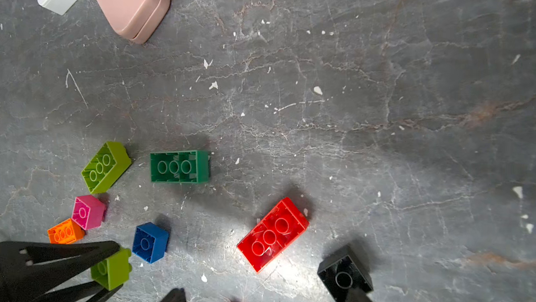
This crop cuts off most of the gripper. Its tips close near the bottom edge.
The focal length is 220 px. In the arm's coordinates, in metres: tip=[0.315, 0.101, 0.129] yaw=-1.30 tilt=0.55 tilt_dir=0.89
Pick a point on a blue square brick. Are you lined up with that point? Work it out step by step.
Blue square brick: at (150, 235)
Spot straight below the gripper: (314, 227)
Error right in the picture ≈ -0.190 m
Error up in the picture ≈ -0.024 m
Picture right, in the arm's axes = (cos(yaw), sin(yaw)) = (cos(-1.30), sin(-1.30)) = (0.267, -0.964)
Picture up, in the arm's axes = (-sin(yaw), cos(yaw)) = (0.964, 0.267)
Move = error right × picture right + error up × picture up = -0.190 × (0.267, -0.964) + (-0.024) × (0.964, 0.267) = (-0.074, 0.177) m
New position = tip + move = (0.315, 0.101) + (-0.074, 0.177) = (0.241, 0.278) m
Length of the move = √((-0.074)² + 0.177²) = 0.192 m
Lined up (within 0.02 m)? 0.192 ≥ 0.02, so no
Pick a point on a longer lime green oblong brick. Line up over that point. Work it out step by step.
Longer lime green oblong brick: at (111, 161)
Spot straight below the gripper: (314, 227)
Error right in the picture ≈ -0.249 m
Error up in the picture ≈ 0.058 m
Picture right, in the arm's axes = (cos(yaw), sin(yaw)) = (cos(-1.30), sin(-1.30)) = (0.267, -0.964)
Picture up, in the arm's axes = (-sin(yaw), cos(yaw)) = (0.964, 0.267)
Move = error right × picture right + error up × picture up = -0.249 × (0.267, -0.964) + 0.058 × (0.964, 0.267) = (-0.011, 0.256) m
New position = tip + move = (0.315, 0.101) + (-0.011, 0.256) = (0.304, 0.357) m
Length of the move = √((-0.011)² + 0.256²) = 0.256 m
Already lined up (within 0.02 m)? 0.256 ≥ 0.02, so no
